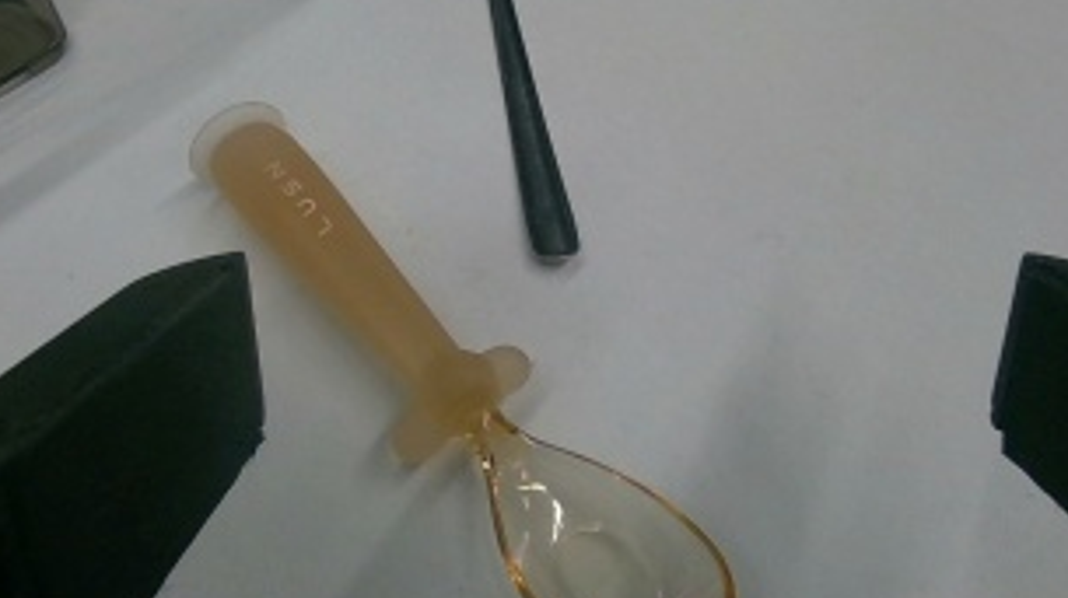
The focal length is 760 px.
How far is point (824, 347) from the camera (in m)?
0.16
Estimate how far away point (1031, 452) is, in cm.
7.4
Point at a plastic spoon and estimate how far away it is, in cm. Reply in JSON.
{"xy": [614, 568], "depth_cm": 12.6}
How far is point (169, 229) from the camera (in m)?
0.16
